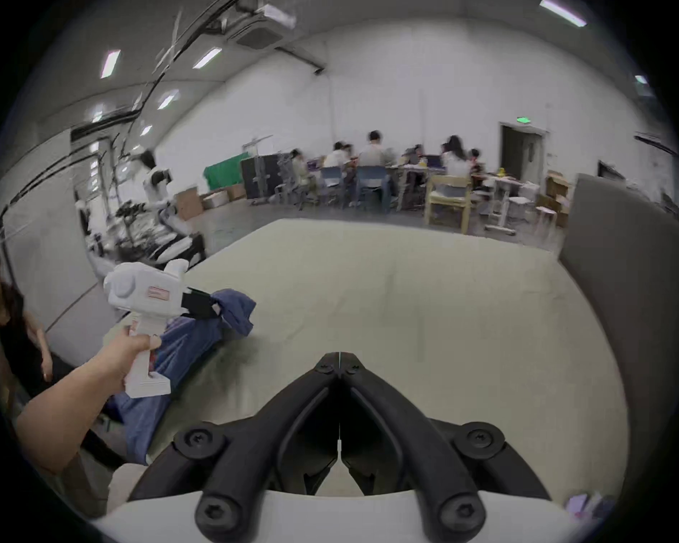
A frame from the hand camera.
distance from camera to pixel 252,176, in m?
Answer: 4.670
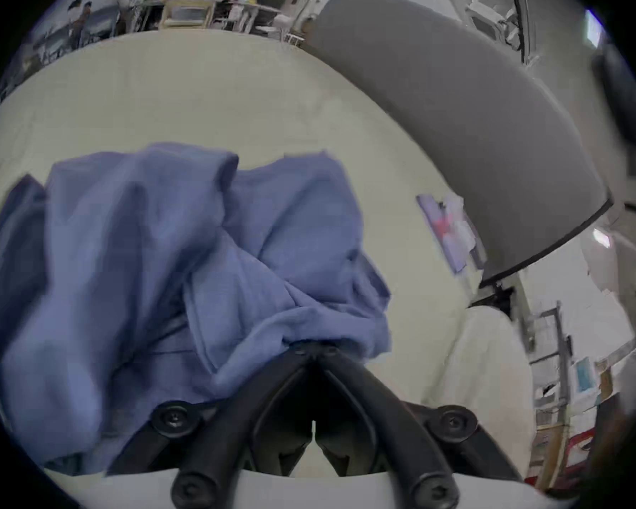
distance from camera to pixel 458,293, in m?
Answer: 0.291
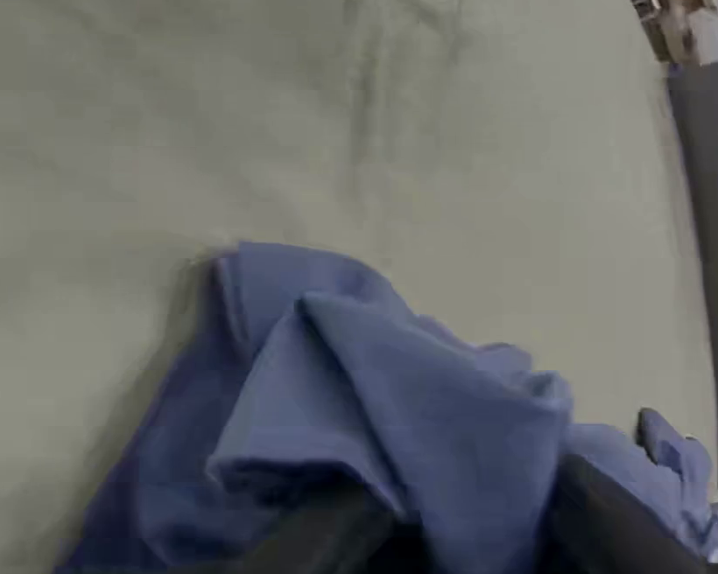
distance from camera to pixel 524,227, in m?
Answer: 0.332
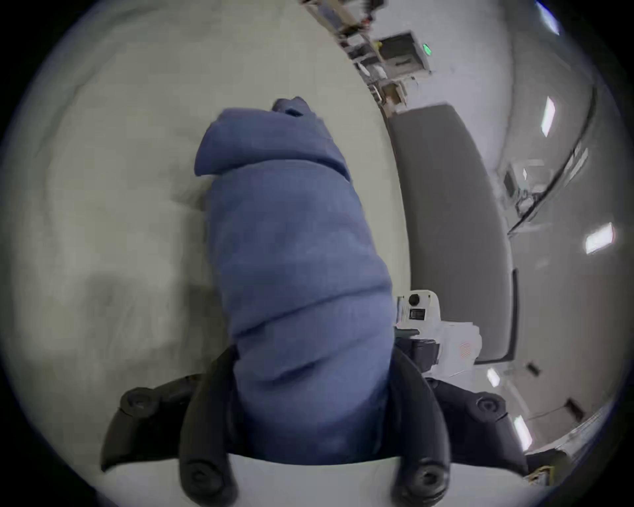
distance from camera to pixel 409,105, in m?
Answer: 4.528
